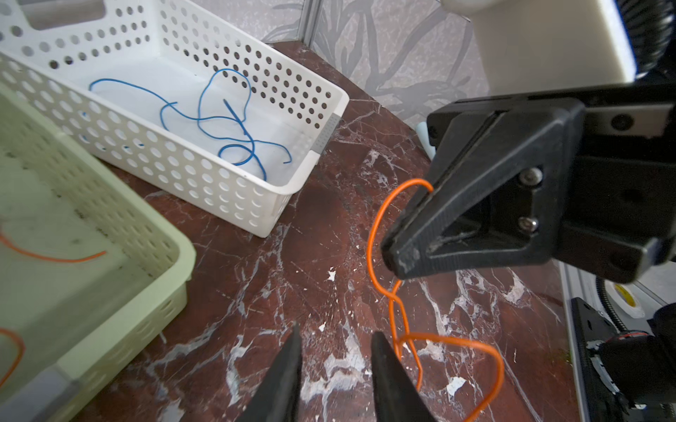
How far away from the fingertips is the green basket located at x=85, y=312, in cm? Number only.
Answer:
18.7
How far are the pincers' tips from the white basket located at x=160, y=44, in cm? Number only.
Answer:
44.1
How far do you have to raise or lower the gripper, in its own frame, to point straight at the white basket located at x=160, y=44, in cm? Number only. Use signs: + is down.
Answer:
-13.4
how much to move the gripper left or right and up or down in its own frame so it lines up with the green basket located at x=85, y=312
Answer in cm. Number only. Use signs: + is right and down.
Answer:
[-17.2, 4.5]
